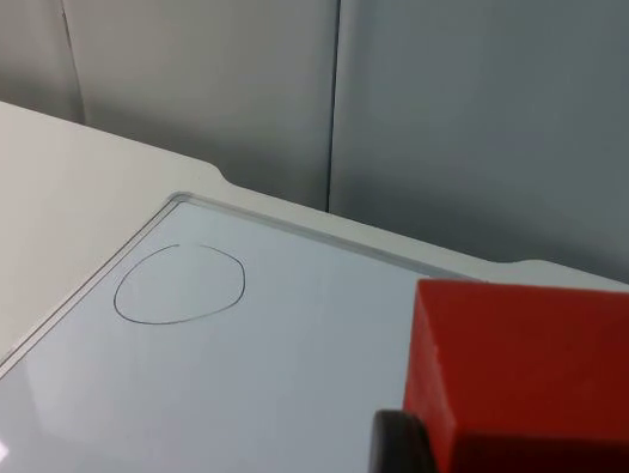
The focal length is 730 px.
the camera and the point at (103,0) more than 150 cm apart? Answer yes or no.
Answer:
no
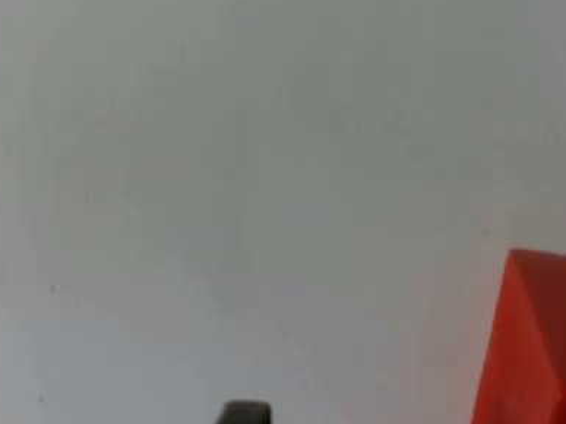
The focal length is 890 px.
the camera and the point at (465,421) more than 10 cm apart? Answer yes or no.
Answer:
yes
